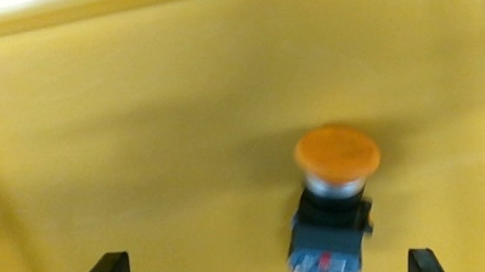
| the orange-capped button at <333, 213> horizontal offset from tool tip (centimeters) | 2.7 to the right |
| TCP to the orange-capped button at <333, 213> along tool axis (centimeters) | 5.6 |
